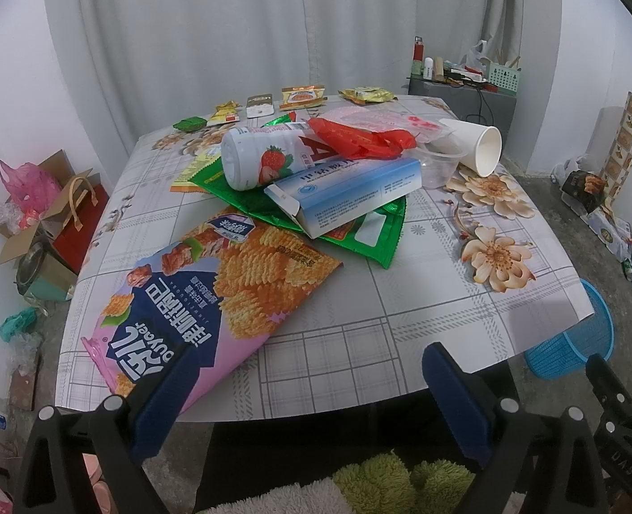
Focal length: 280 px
What's the camera's distance to the point at (110, 245)? Answer in cm. -> 28.4
What's the camera's distance to the point at (494, 349)? Answer in cm. -> 17.7
What's the camera's distance to the point at (437, 391)? Answer in cm. -> 8.7
What's the camera's distance to the chip bag located at (200, 297)? Answer in cm. -> 21.0
